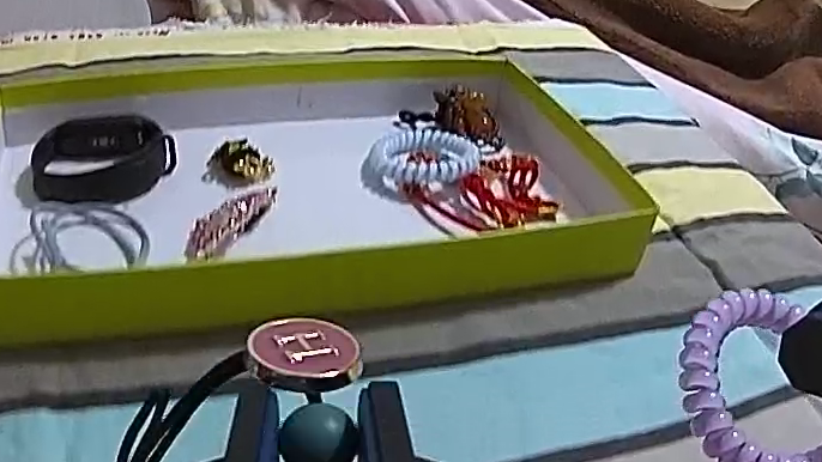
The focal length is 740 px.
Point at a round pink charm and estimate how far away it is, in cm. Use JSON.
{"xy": [301, 356], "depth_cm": 12.4}
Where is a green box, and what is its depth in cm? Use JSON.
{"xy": [314, 113], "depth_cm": 38.6}
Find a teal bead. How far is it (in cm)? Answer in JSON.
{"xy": [314, 437], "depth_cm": 11.1}
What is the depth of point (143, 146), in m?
0.34
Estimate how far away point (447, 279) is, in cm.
27.0
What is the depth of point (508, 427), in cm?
23.1
